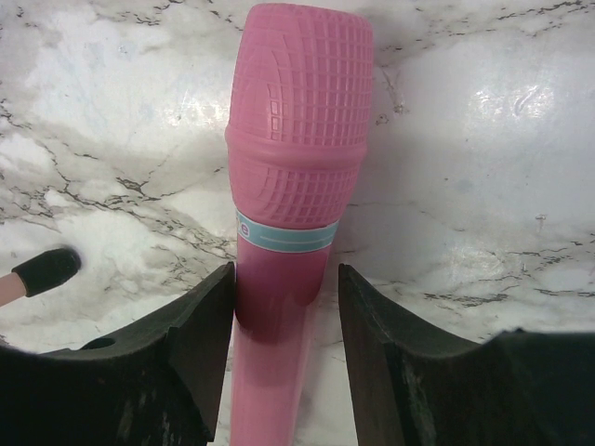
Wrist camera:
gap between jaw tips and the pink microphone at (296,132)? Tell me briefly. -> About 0.069 m straight-line.
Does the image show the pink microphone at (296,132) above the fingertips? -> Yes.
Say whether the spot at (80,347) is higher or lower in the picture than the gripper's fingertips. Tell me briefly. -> The spot at (80,347) is lower in the picture.
